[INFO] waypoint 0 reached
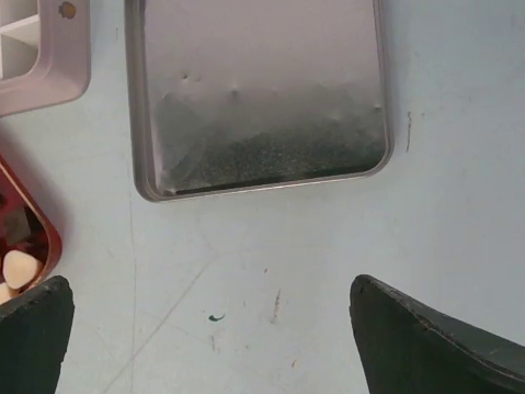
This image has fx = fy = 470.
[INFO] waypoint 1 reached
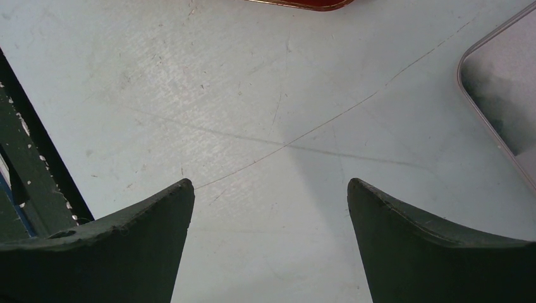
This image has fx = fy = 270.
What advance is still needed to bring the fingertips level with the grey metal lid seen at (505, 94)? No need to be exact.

62 millimetres.

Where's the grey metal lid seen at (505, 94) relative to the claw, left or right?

Right.

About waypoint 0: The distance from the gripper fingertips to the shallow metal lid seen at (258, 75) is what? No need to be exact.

227 millimetres.

